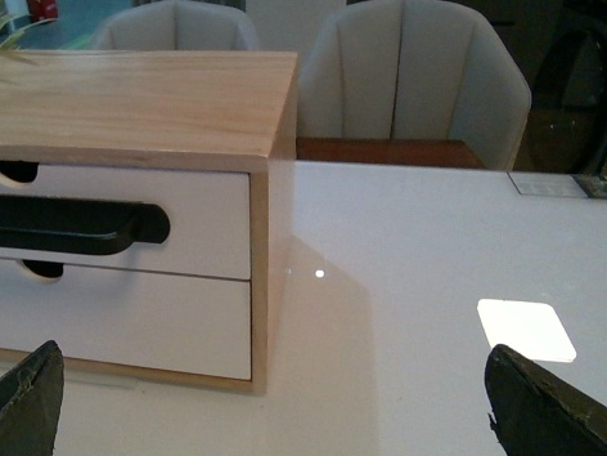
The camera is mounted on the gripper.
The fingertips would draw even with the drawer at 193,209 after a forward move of 0.22 m.
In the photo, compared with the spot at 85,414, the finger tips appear higher.
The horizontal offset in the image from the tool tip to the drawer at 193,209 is 0.03 m left.
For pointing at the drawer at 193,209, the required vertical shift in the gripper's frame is down.
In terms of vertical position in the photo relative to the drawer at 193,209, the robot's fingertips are further down.
